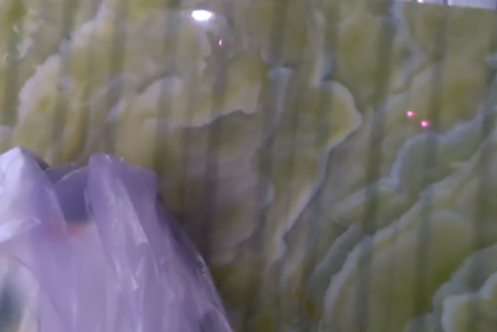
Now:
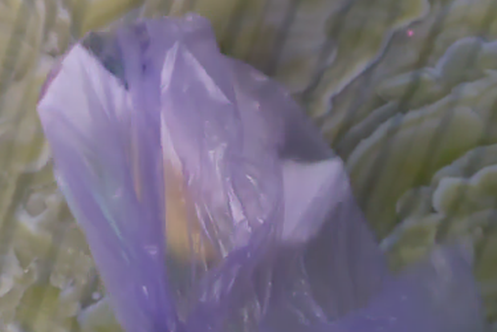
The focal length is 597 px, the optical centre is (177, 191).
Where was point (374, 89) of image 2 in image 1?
[328, 216]
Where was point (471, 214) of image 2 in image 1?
out of view
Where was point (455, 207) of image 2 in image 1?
[473, 329]
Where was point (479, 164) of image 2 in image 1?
[484, 270]
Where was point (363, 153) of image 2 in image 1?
[340, 290]
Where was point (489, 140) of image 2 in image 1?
[486, 240]
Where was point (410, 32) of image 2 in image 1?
[348, 146]
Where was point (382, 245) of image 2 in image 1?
out of view
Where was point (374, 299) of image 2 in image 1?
out of view
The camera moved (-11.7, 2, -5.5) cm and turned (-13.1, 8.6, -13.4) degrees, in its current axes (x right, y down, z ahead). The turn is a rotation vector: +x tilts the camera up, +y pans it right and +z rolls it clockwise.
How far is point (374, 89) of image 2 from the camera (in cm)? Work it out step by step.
In image 1: (328, 216)
Lens distortion: small
Corrected for the turn = (328, 216) rotated by (13.1, -8.6, 13.4) degrees = (243, 104)
Disparity in x = 243 - 374 = -131 px
Pixels from centre = 243 - 177 = 66 px
Depth = (focal length * move right - pixels from centre * move ahead) / disparity = (597 * (-11.7) - 66 * (-5.5)) / (-131) = (-6984.9 - (-363)) / (-131) = -6621.9 / (-131) = 50.5 cm
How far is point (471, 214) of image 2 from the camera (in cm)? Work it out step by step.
In image 1: out of view, so can't triangulate
Depth by eye ≈ 53.8 cm
